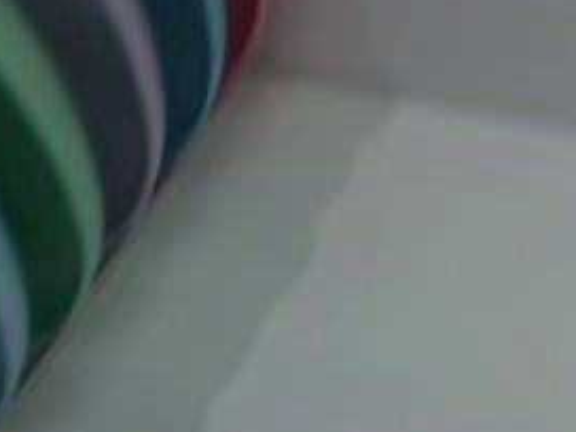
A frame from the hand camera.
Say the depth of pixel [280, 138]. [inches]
17.8 inches
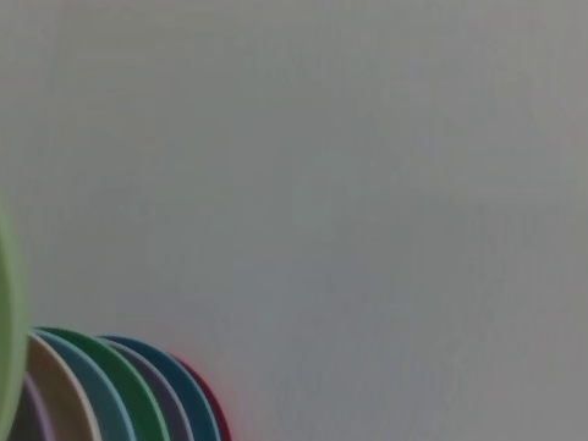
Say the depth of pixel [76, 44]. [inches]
26.2 inches
